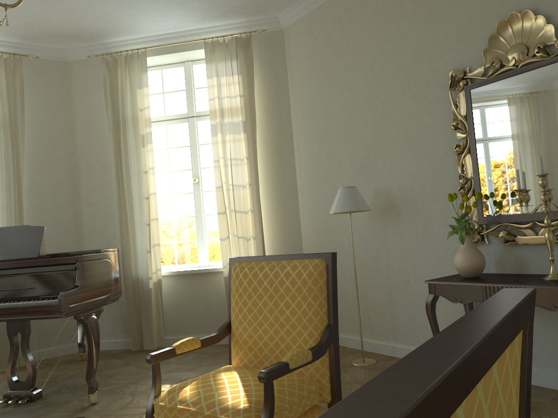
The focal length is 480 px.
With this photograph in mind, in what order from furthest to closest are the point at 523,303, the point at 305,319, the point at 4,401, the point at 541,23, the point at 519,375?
the point at 4,401, the point at 541,23, the point at 305,319, the point at 519,375, the point at 523,303

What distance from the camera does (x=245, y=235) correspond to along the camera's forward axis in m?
5.27

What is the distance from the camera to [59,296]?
3408 mm

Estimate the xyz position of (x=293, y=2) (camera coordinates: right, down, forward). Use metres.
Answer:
(0.15, -2.18, 5.09)

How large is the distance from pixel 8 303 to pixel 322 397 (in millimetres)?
2578

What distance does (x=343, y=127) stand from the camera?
4.77 metres

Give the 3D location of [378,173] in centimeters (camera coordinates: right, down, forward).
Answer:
(91, -32, 442)

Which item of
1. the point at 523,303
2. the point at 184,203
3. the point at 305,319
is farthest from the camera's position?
the point at 184,203

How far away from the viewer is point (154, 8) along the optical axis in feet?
16.3

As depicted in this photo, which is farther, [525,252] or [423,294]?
[423,294]

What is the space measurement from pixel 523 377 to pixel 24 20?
18.6 feet

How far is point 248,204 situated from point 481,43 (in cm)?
278

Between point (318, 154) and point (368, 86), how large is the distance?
0.92m

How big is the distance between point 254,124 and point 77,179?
2.28 m

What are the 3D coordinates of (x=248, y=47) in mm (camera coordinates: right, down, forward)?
(-342, -1803, 5375)

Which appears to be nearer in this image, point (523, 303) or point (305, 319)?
point (523, 303)

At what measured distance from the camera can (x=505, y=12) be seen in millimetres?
3415

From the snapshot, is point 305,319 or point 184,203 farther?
point 184,203

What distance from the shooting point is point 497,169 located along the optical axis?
3.45 m

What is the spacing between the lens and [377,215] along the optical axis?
176 inches

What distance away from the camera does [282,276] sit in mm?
2340

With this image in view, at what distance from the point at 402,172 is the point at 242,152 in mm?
1860

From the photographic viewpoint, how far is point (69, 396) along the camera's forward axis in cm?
399
